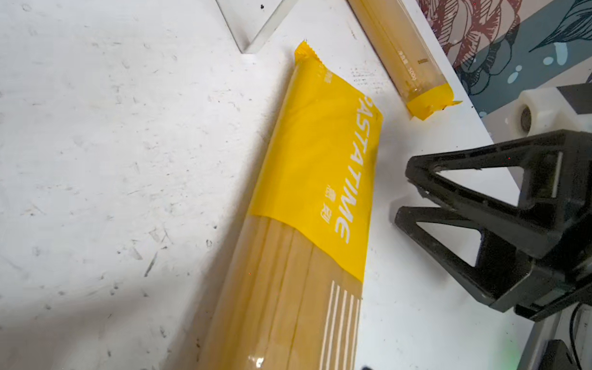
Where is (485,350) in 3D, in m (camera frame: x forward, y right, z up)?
(0.294, 0.156, -0.131)

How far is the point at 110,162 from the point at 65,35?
0.068m

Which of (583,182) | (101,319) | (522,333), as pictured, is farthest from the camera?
(522,333)

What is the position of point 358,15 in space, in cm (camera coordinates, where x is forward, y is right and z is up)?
(37.0, 6.4, 17.0)

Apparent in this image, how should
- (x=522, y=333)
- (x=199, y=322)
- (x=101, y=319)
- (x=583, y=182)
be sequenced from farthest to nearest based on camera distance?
(x=522, y=333) → (x=583, y=182) → (x=199, y=322) → (x=101, y=319)

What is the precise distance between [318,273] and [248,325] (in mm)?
46

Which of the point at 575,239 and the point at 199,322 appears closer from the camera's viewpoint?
the point at 199,322

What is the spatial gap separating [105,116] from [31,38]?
0.154 ft

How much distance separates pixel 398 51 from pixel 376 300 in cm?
24.6

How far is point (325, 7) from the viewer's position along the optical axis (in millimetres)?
337

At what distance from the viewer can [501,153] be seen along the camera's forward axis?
0.205m

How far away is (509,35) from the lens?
52.6 cm

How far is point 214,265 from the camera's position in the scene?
0.163 metres

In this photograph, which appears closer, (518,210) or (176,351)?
(176,351)

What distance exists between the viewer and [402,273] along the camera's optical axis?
10.26 inches

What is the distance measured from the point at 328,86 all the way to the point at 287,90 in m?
0.031

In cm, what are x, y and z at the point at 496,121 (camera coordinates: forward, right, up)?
(56.1, 30.7, 9.2)

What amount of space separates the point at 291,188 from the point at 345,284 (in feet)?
0.187

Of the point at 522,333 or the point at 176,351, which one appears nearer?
the point at 176,351

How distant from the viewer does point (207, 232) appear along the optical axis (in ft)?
0.548

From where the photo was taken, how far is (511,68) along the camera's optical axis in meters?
0.534

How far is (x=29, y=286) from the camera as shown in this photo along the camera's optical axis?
11.1 centimetres

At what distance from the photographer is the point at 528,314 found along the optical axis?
0.761 feet
